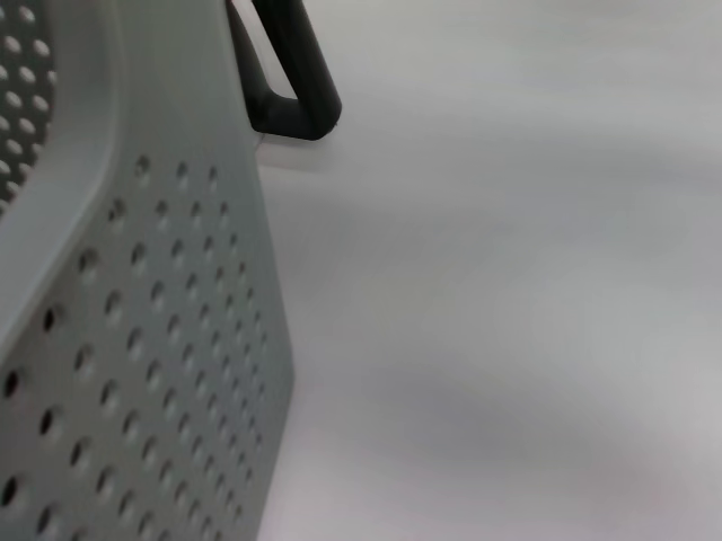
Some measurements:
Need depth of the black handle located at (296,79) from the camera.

274 millimeters.

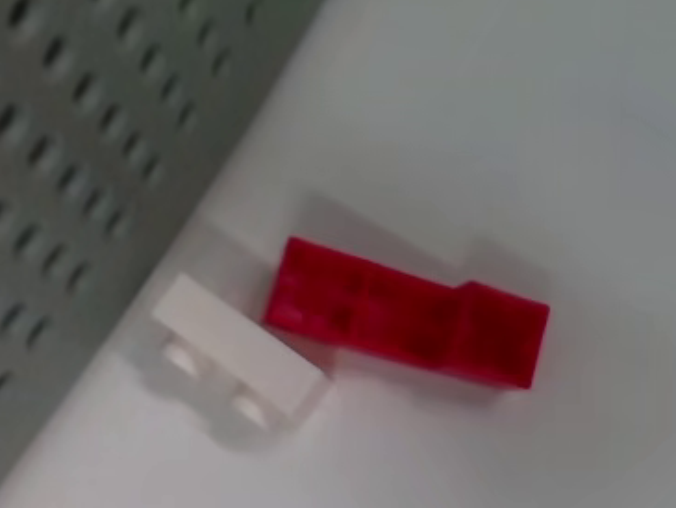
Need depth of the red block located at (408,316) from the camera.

197 millimeters.

